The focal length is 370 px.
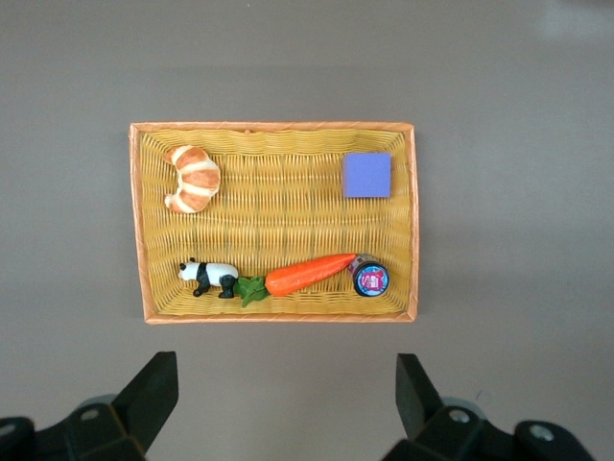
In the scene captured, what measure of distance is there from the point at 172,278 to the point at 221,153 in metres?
0.21

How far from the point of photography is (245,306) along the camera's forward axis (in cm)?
54.2

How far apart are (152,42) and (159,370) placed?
577mm

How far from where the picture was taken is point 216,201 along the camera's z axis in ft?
1.89

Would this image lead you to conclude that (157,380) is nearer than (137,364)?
Yes

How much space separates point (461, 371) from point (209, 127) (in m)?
0.55

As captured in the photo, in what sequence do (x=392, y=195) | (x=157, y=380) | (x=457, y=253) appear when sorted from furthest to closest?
1. (x=457, y=253)
2. (x=392, y=195)
3. (x=157, y=380)

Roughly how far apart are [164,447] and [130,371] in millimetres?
141

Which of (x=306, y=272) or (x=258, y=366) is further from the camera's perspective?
(x=258, y=366)

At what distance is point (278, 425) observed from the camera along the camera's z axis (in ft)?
2.02

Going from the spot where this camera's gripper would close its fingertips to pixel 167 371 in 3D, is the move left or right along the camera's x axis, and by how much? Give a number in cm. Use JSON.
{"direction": "left", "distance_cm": 4.4}

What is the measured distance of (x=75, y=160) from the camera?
0.57 metres

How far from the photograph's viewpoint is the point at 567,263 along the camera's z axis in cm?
60.5

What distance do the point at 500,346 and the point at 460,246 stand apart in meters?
0.18

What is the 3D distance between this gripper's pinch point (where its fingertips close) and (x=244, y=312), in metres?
0.39

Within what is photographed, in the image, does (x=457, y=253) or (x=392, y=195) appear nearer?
(x=392, y=195)

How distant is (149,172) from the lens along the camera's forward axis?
0.54m

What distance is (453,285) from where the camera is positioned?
603 millimetres

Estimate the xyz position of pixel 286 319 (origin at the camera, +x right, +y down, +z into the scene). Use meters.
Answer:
(-0.034, 0.121, 0.532)

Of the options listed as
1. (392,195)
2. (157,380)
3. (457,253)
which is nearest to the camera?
(157,380)

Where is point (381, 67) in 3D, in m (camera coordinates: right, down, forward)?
(0.110, -0.258, 0.571)

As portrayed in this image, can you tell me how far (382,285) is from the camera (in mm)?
507

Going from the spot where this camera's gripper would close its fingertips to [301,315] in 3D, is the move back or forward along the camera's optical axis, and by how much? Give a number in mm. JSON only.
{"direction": "forward", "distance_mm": 373}

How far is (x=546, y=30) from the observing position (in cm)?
57.2

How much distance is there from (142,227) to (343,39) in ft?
1.35

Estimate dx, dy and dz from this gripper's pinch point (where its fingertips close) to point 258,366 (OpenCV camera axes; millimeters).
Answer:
(-74, 153, 442)

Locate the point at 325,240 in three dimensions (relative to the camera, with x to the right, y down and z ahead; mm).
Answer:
(24, 9, 585)
